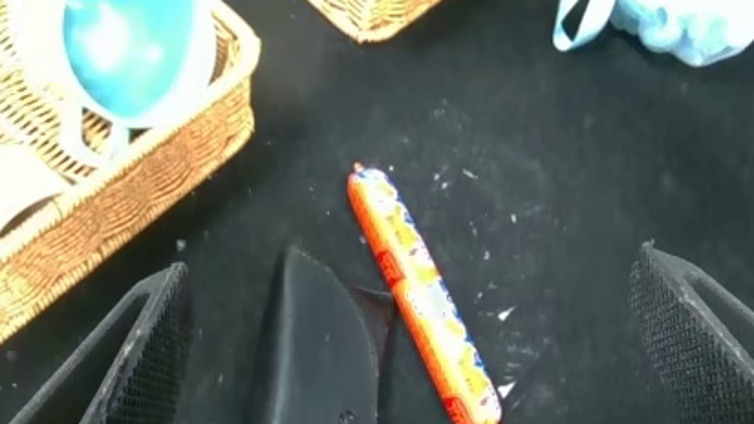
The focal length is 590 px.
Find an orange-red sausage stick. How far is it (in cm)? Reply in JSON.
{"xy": [405, 262], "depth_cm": 32.8}
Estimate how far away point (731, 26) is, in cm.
40.7
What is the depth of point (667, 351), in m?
0.11
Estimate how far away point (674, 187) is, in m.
0.41
